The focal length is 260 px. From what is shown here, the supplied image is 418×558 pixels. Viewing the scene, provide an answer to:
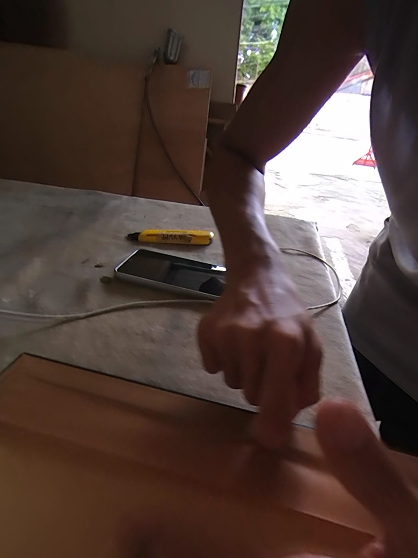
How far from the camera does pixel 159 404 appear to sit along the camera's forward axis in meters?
0.189

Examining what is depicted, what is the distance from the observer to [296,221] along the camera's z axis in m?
0.555

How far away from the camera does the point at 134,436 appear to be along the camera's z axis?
169 millimetres

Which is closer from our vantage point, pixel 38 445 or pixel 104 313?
pixel 38 445

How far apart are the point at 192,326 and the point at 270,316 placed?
13.3cm

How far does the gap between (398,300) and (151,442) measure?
0.391 m

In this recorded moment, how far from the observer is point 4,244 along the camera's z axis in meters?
0.395

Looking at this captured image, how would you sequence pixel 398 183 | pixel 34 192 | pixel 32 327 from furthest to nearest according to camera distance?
pixel 34 192
pixel 32 327
pixel 398 183

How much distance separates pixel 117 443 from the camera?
0.165 metres

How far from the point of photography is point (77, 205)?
57.0cm

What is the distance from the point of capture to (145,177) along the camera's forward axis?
4.137 feet

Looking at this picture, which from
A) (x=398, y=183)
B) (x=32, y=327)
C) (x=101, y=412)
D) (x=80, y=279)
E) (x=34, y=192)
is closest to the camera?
(x=101, y=412)

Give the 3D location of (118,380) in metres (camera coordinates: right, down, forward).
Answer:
(-0.070, 0.079, 0.202)

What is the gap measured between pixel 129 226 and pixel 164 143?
975mm

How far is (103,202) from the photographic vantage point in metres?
0.596

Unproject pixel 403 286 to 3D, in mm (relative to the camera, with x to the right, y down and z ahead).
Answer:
(285, 11, 380)

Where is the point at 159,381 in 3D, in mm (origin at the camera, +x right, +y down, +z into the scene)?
(-43, 87, 222)

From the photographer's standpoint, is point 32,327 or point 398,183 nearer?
point 398,183

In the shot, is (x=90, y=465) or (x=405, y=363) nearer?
(x=90, y=465)

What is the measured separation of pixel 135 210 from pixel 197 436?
18.85 inches

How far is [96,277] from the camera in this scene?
34.4 cm

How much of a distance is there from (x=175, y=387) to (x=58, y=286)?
207 mm

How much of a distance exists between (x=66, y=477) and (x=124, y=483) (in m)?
0.033
